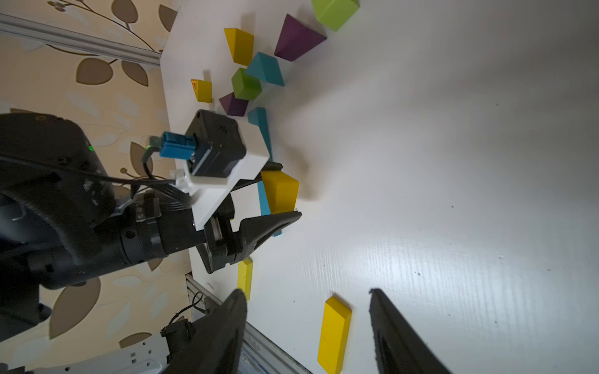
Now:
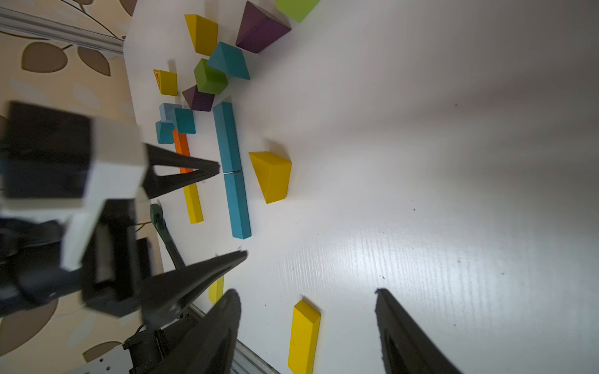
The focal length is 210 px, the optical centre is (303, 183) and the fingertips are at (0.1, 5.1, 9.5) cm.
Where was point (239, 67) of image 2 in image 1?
[274, 75]
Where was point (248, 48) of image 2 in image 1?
[285, 57]
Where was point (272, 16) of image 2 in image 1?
[310, 27]
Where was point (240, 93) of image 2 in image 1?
[274, 98]
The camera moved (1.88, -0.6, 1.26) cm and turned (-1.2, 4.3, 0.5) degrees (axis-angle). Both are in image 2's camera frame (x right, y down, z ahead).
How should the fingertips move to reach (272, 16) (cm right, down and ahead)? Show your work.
Same point in image 1: (310, 27)
Lens distortion: small
Corrected for the turn = (310, 27) rotated by (1.2, -4.3, -0.5) degrees = (293, 20)
Shift in x = 293 - 272 = 21 px
Pixels from centre = 293 - 303 = -10 px
Depth = (focal length × move right - pixels from centre × move ahead) / shift = (210 × 1.88 - (-10) × 1.26) / 21 = (394.8 - (-12.6)) / 21 = 407.4 / 21 = 19.4 cm
Right of the camera ≈ -2.9 cm
Down from the camera ≈ -14.4 cm
From the fingertips = (right, down, depth) - fingertips = (-2.9, -14.4, 19.4) - (0.1, 5.1, 9.5) = (-3.0, -19.5, 9.9) cm
Between the fingers? no
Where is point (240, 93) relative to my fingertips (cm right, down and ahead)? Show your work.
Same point in image 1: (274, 98)
Lens distortion: small
Corrected for the turn = (274, 98) rotated by (1.2, -4.3, -0.5) degrees = (257, 92)
Shift in x = 257 - 240 = 17 px
Pixels from centre = 257 - 303 = -46 px
Depth = (focal length × move right - pixels from centre × move ahead) / shift = (210 × 1.88 - (-46) × 1.26) / 17 = (394.8 - (-57.96)) / 17 = 452.76 / 17 = 26.6 cm
Right of the camera ≈ -8.0 cm
Down from the camera ≈ -10.7 cm
From the fingertips = (right, down, depth) - fingertips = (-8.0, -10.7, 26.6) - (0.1, 5.1, 9.5) = (-8.1, -15.8, 17.1) cm
Between the fingers? no
